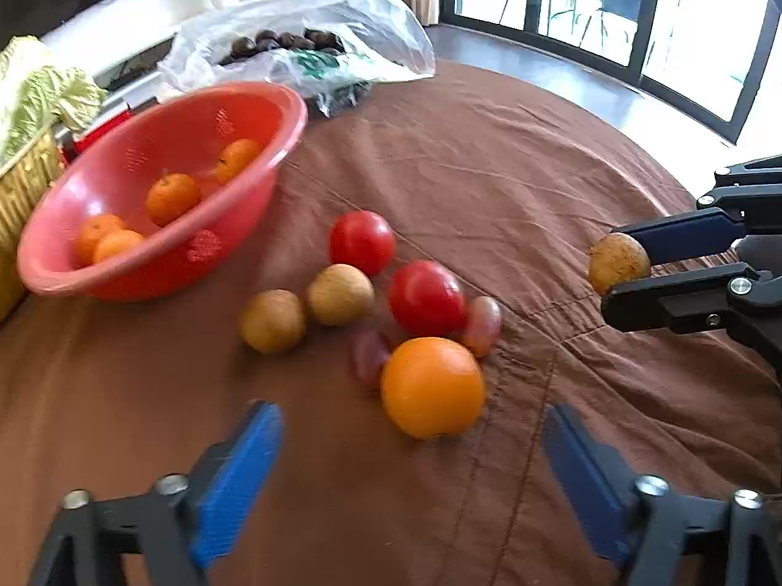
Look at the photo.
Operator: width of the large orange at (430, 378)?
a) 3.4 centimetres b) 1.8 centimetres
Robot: a) 3.4 centimetres
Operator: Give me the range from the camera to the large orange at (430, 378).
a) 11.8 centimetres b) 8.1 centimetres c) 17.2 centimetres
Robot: a) 11.8 centimetres
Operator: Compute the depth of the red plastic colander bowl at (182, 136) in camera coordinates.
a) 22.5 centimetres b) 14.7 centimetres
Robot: a) 22.5 centimetres
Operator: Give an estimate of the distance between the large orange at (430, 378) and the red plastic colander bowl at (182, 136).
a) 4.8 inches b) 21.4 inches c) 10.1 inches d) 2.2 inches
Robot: c) 10.1 inches
